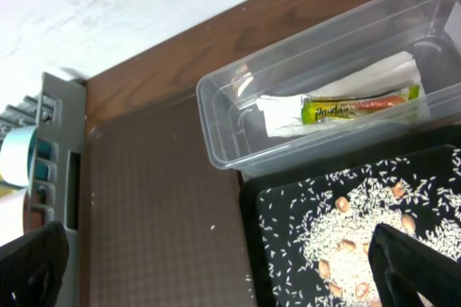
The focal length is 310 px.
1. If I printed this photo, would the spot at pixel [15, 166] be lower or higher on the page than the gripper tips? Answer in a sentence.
The spot at pixel [15, 166] is higher in the photo.
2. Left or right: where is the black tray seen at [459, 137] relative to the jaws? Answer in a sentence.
Relative to the gripper, the black tray seen at [459, 137] is on the right.
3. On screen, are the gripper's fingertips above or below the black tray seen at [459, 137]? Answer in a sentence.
In the picture, the gripper's fingertips are below the black tray seen at [459, 137].
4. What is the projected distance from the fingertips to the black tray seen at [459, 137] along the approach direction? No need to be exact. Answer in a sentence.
Along where the gripper points, the separation between its tips and the black tray seen at [459, 137] is 24 centimetres.
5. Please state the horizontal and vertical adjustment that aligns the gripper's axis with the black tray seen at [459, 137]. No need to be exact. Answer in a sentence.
The gripper should go 27 centimetres to the right and 7 centimetres down.
